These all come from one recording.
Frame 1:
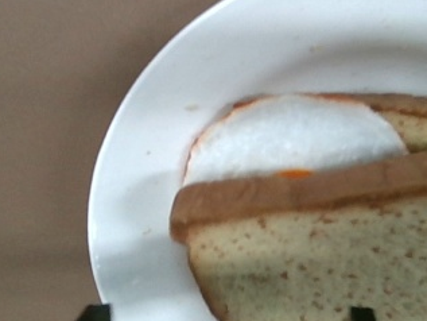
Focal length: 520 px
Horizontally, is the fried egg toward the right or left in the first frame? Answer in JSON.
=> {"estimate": "right"}
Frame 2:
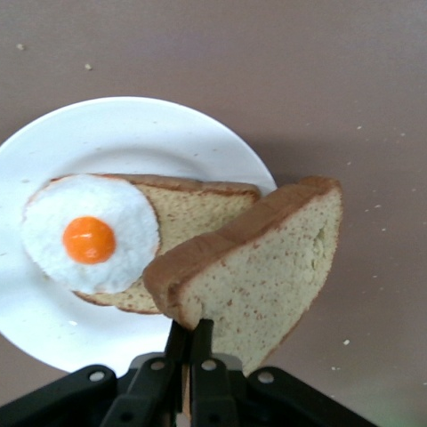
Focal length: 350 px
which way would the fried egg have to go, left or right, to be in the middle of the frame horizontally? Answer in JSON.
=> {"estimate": "right"}
